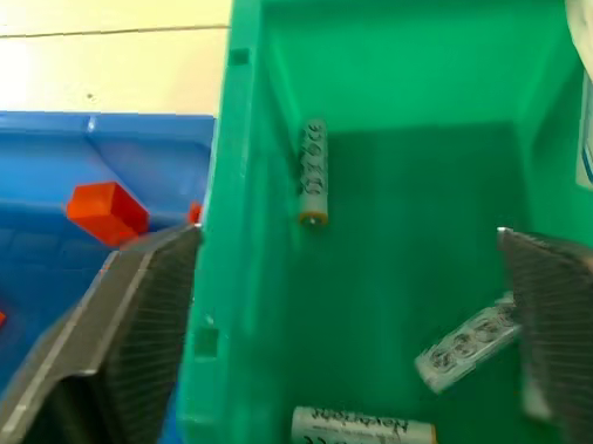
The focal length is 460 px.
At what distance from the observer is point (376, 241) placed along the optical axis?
211 millimetres

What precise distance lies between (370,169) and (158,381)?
0.557 feet

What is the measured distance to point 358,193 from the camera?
22.1 cm

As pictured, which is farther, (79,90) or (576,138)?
(79,90)

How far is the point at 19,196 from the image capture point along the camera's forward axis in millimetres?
253

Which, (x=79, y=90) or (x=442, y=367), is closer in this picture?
(x=442, y=367)

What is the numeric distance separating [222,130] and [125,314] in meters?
0.094

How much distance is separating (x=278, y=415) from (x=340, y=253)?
74 mm

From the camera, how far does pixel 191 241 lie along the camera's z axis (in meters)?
0.092

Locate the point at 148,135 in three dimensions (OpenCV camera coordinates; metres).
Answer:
(-0.061, -0.036, 0.188)

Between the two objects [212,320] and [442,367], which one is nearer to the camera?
[212,320]

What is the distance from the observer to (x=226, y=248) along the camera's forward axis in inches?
5.09

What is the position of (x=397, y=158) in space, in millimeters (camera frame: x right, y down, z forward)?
(49, -31, 224)

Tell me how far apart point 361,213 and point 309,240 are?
0.089 ft

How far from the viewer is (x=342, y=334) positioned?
0.196 meters

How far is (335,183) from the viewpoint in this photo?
8.81 inches

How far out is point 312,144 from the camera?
22.2cm

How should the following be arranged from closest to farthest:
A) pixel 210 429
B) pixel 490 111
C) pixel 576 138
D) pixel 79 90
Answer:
pixel 210 429 < pixel 576 138 < pixel 490 111 < pixel 79 90

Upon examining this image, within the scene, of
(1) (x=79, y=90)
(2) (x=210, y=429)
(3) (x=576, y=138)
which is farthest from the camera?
(1) (x=79, y=90)

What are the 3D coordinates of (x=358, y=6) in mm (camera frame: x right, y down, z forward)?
(23, -79, 167)

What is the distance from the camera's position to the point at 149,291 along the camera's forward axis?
0.070 meters

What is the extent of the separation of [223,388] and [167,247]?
0.167 ft

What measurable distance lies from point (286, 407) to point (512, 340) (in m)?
0.091
